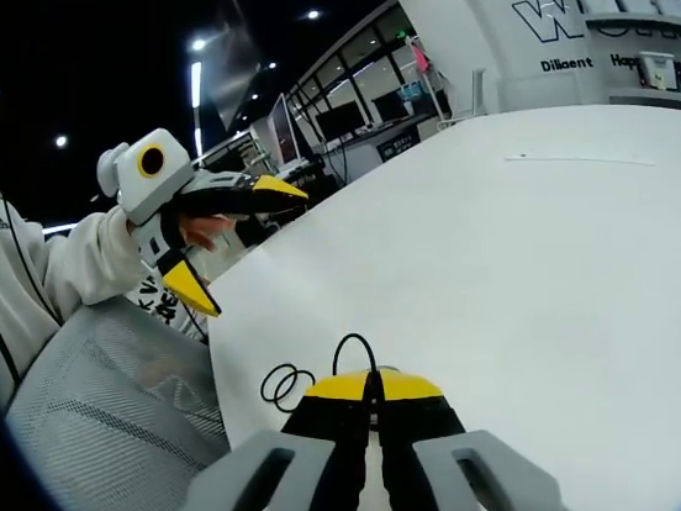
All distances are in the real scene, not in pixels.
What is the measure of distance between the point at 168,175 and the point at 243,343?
21.5cm

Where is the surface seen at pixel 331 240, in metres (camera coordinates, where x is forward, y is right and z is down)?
(0.446, -0.016, -0.026)

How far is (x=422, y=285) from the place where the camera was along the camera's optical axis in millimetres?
238

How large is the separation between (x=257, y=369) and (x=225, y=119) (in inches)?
41.86

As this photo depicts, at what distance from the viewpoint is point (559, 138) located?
1.163 ft

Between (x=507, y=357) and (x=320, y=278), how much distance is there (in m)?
0.256

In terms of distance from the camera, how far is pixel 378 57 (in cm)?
308.7

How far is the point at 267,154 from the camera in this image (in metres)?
4.231

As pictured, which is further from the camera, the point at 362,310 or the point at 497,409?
the point at 362,310

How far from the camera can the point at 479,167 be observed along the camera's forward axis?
1.371ft

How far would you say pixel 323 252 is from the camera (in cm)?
41.8

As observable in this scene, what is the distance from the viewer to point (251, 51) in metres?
0.509

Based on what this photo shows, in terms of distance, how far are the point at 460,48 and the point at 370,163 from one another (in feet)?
4.771

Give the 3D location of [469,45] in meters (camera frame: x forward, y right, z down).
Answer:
(1.554, 1.101, -1.895)

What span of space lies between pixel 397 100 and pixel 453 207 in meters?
3.032

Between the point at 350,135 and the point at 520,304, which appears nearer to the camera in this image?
the point at 520,304

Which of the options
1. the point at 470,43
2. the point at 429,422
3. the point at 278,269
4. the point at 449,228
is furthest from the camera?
the point at 470,43

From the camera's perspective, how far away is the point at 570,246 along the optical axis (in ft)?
0.546

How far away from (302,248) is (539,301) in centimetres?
39.6

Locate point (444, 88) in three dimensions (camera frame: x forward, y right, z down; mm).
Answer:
(2066, 1003, -1674)

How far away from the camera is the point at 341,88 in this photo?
4.075 m

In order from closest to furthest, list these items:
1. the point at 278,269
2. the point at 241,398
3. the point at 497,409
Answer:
the point at 497,409
the point at 241,398
the point at 278,269

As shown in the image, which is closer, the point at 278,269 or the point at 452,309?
the point at 452,309
